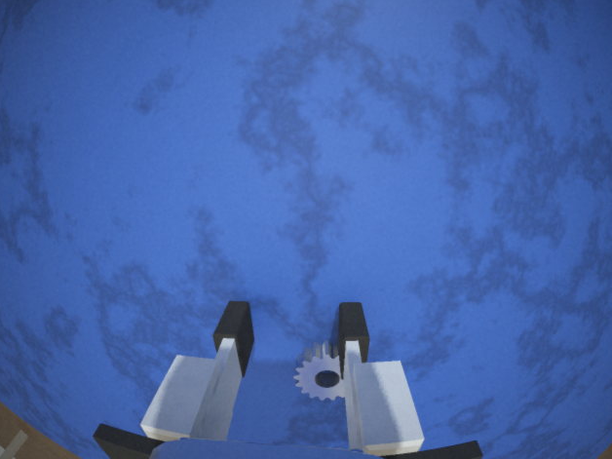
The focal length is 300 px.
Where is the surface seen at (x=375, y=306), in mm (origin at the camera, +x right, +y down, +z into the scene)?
(30, 33, 125)

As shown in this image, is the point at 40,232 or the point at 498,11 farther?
the point at 40,232

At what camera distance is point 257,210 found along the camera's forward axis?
0.12 metres

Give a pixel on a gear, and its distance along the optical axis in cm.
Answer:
(315,364), 12.3 cm

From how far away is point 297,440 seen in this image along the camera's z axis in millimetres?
156

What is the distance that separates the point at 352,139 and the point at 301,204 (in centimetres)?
3.1

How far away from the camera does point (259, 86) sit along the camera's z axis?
0.10m

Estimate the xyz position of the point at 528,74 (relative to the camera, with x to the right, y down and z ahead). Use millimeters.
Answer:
(95, -68, 92)

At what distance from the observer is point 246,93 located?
4.07 inches

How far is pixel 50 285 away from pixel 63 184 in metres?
0.07

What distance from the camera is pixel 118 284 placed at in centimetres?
13.0

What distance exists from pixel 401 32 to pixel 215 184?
0.09 m

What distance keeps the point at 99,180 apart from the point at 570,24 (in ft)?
0.78

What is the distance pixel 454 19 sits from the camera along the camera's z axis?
89 mm

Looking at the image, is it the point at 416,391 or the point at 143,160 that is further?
the point at 416,391

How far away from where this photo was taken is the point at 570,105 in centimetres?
9.3

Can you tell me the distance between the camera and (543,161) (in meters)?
0.10

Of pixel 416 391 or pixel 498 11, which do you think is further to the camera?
pixel 416 391
